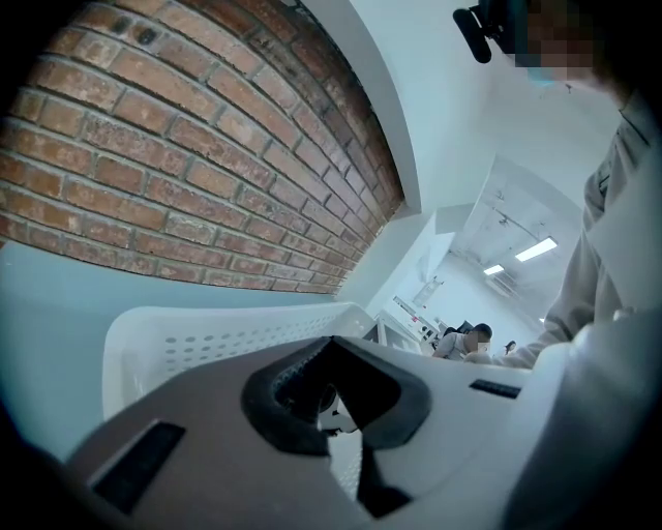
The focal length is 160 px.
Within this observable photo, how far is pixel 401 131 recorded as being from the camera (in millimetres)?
353

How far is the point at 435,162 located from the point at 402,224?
0.361 m

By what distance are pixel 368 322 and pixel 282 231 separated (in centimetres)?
34.3

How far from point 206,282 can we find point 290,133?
0.443 meters

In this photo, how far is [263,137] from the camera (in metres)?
0.269

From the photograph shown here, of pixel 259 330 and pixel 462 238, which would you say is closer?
pixel 259 330

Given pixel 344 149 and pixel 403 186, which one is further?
pixel 403 186

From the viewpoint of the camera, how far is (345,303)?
29.7cm

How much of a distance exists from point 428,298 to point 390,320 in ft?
18.082

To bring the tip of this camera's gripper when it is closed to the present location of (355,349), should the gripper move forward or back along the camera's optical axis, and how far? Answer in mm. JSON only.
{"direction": "back", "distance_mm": 25}

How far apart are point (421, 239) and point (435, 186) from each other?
0.994ft

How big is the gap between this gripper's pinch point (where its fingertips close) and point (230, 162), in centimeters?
36.9

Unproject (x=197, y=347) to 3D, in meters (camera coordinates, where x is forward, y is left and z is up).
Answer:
(0.102, 0.118, -0.076)

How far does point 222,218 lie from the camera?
1.038ft

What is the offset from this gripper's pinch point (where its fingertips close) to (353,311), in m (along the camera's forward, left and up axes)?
(0.209, -0.040, -0.052)

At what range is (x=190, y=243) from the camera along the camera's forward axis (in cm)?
29.1

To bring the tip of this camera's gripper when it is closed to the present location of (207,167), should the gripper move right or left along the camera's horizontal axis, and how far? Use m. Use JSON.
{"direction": "left", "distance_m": 0.254}

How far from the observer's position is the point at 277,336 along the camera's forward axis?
0.594ft

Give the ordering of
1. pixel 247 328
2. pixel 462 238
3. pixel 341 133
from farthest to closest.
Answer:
pixel 462 238, pixel 341 133, pixel 247 328

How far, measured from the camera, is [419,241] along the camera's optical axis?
822 mm

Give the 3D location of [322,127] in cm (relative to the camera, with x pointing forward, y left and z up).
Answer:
(33.2, 2.2, 34.7)

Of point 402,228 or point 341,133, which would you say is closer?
point 341,133

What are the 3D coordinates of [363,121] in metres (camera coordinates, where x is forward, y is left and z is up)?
(0.383, -0.102, 0.433)

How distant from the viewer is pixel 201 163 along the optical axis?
22.2cm

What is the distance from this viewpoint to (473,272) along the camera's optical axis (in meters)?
4.722

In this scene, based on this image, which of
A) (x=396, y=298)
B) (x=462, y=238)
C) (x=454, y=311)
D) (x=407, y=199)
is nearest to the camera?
(x=407, y=199)

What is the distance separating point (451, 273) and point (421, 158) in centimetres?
652.0
